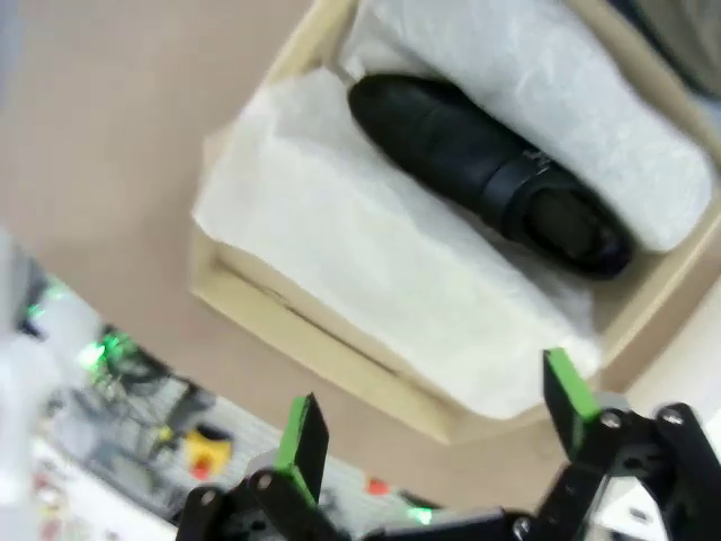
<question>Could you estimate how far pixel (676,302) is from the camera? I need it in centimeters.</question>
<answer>Around 32.2 centimetres</answer>
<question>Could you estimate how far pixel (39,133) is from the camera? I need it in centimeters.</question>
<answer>Around 38.3 centimetres</answer>
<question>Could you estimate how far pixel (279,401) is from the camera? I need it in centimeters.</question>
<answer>Around 48.9 centimetres</answer>
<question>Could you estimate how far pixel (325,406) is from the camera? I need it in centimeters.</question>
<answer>Around 48.2 centimetres</answer>
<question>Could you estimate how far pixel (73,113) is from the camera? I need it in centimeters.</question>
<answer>Around 36.9 centimetres</answer>
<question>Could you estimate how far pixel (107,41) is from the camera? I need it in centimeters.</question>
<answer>Around 33.0 centimetres</answer>
